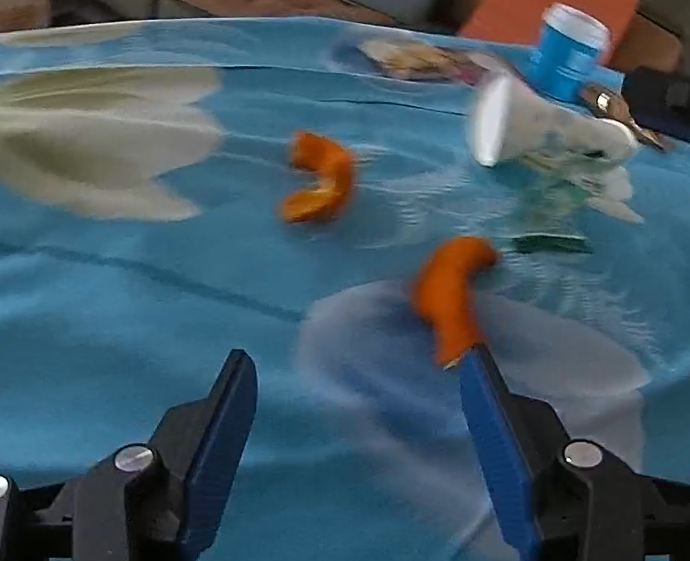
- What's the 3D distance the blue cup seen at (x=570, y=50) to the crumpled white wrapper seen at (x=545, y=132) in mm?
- 181 millimetres.
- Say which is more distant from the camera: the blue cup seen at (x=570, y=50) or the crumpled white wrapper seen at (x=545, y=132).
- The blue cup.
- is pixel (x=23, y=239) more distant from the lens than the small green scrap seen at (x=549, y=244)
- No.
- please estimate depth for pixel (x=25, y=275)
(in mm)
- 150 millimetres.
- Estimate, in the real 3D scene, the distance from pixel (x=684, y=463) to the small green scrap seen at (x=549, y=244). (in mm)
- 122 millimetres.
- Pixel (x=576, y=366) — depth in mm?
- 183 millimetres.
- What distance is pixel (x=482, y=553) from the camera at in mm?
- 127 millimetres.
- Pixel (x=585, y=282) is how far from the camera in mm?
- 220 millimetres.
